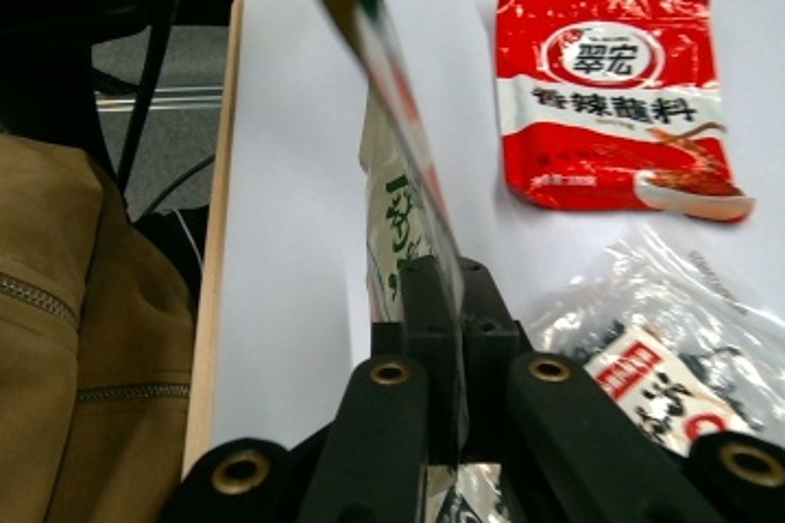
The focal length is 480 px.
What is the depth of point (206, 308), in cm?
25.9
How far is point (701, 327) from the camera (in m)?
0.24
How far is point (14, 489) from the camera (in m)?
0.18
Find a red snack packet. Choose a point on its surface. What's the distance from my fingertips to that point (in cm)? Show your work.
Where the fingertips would meet: at (436, 289), depth ≈ 11.2 cm
Red snack packet: at (609, 92), depth ≈ 33.6 cm
Forward = object depth − fingertip depth = 33.6 − 11.2 = 22.4 cm
Right of the fingertips ≈ 14.2 cm
Down from the fingertips ≈ -12.7 cm
Straight-line distance = √(forward² + right² + down²) = √(22.4² + 14.2² + (-12.7)²) = 29.4 cm
